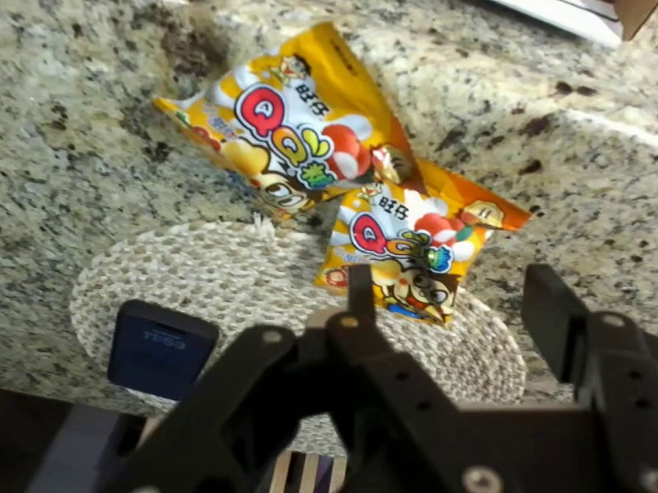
(1) By how much does the camera's distance to the phone at <160, 350> exceed its distance to the spot at pixel <533, 222>?
a. 138mm
b. 80mm
c. 404mm
d. 236mm
Solution: a. 138mm
(2) What is the distance between the camera and the spot at pixel <249, 383>?
a. 201mm
b. 52mm
c. 27mm
d. 102mm
Solution: d. 102mm
(3) Please determine how far apart the spot at pixel <138, 345> and the phone at <160, 350> are.
a. 156mm
b. 75mm
c. 36mm
d. 17mm
Solution: d. 17mm
(4) What's the range from the camera to the spot at pixel <37, 468>?
a. 1267mm
b. 269mm
c. 2753mm
d. 584mm
Solution: c. 2753mm
